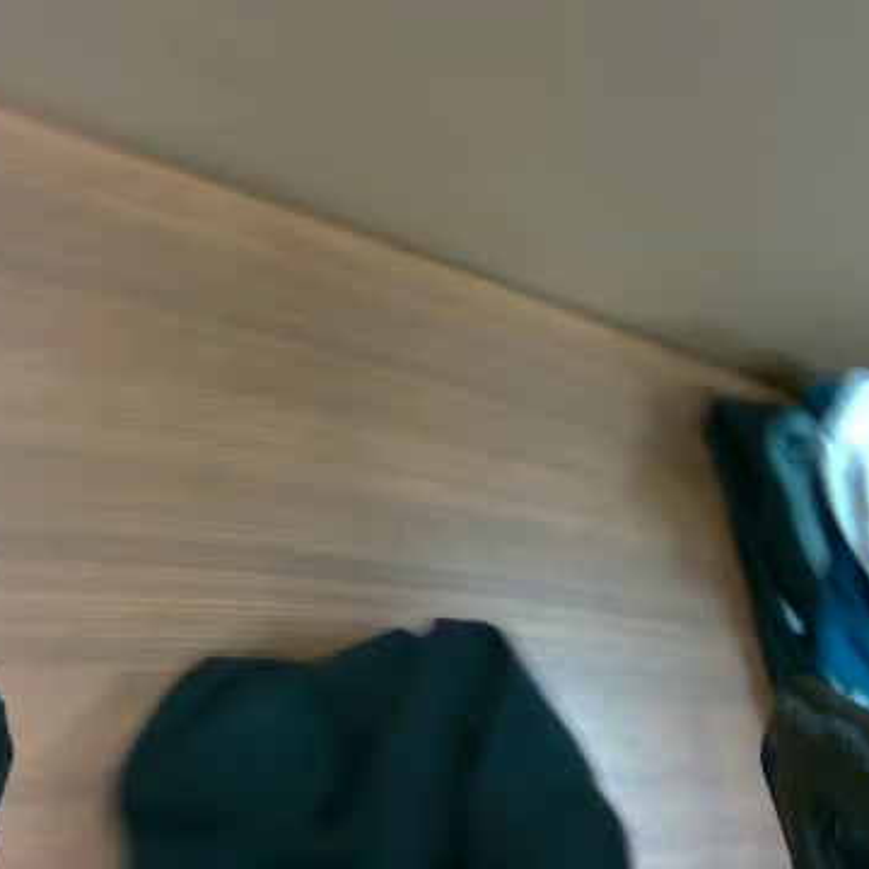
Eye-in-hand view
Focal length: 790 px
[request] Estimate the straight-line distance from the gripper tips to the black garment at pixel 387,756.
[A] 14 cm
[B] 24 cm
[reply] [B]
